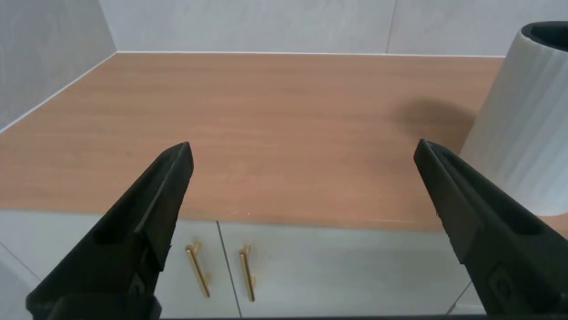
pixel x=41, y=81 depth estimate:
25.3in
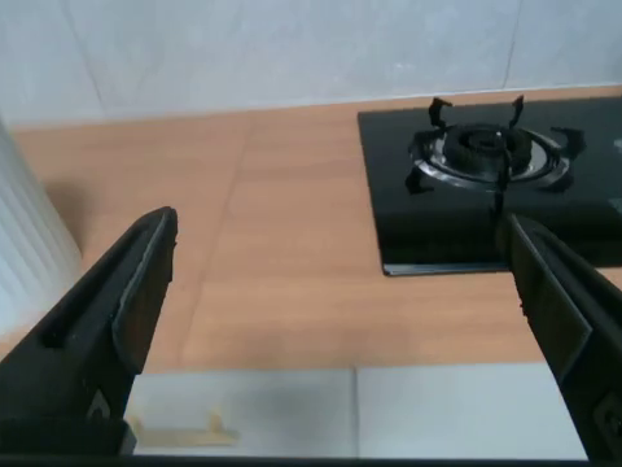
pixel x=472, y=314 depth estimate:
15.3in
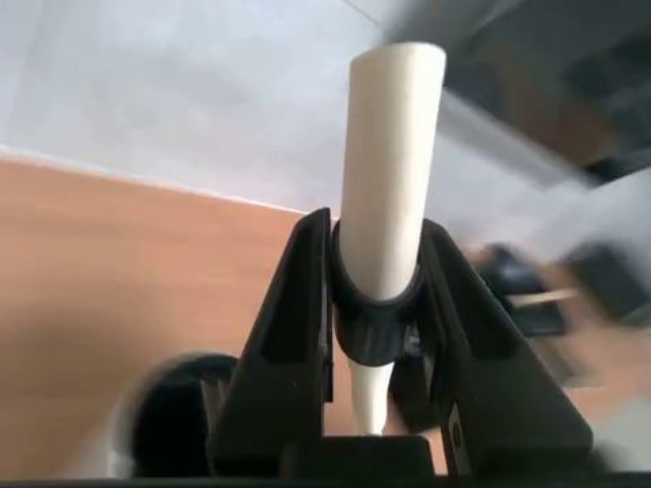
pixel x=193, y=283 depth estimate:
25.4in
